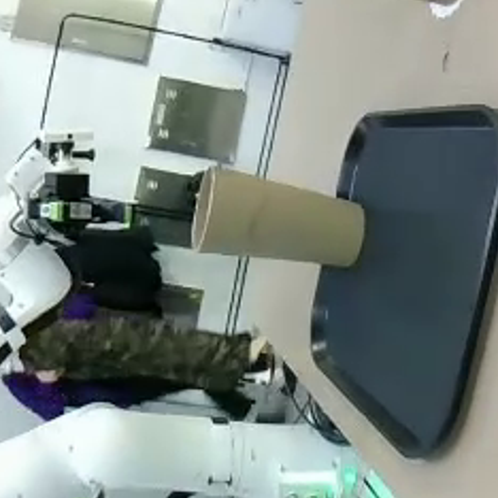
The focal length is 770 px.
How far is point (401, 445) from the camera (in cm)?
56.8
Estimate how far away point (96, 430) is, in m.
0.952
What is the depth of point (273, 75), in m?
4.394
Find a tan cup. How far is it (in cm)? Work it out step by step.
Position in the image: (256, 218)
Opposite edges: (270, 258), (288, 185)
Apparent span = sqrt((288 - 270)^2 + (258 - 185)^2) = 75 px
Physical span ≈ 7.1 cm
Distance = focal length * physical span / apparent span = 770 * 7.1 / 75 = 72.9 cm
